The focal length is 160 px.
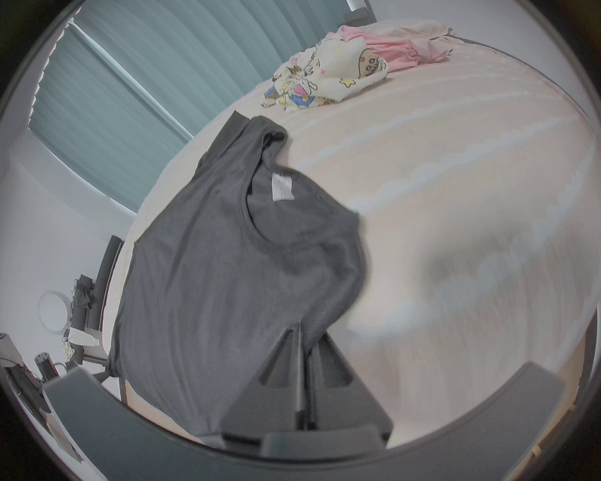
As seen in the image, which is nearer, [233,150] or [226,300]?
[226,300]

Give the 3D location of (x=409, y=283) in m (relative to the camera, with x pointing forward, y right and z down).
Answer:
(0.075, 0.058, 0.023)

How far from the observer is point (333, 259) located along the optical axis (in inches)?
3.71

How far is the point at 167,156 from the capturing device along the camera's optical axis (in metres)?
1.293

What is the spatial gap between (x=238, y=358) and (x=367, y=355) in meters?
0.084

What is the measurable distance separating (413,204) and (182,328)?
0.751ft

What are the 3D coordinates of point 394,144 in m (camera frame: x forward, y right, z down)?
(0.117, 0.083, -0.084)

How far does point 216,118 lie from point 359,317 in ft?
4.152

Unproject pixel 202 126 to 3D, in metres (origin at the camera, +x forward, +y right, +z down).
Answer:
(1.179, -0.912, -1.071)

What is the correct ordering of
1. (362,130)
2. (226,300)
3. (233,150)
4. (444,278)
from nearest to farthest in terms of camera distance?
(444,278) → (226,300) → (362,130) → (233,150)

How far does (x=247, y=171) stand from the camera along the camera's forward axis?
0.626ft

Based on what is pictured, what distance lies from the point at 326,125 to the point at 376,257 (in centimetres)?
17.7

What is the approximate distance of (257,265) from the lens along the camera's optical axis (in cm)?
11.9

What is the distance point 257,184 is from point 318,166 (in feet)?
0.232

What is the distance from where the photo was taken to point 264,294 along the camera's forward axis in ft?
0.346

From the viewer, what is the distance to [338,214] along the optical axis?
112 millimetres

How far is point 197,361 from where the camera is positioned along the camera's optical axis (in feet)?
0.351

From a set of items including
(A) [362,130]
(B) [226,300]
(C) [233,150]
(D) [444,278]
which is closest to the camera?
(D) [444,278]

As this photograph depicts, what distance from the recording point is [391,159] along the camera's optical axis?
11.3 cm

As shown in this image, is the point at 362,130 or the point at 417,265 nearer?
the point at 417,265

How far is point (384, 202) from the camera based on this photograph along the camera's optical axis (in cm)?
10.1

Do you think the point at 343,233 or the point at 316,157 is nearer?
the point at 343,233

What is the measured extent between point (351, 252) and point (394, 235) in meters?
0.029
